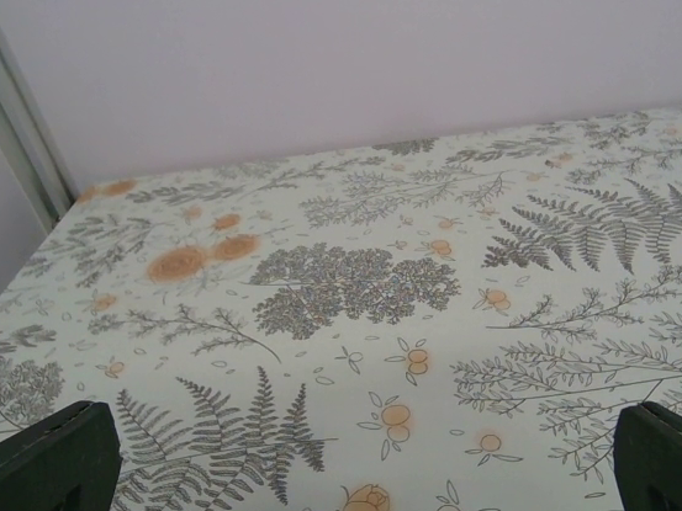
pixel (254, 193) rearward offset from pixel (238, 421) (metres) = 0.185
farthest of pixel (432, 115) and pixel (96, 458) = pixel (432, 115)
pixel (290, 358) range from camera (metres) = 0.279
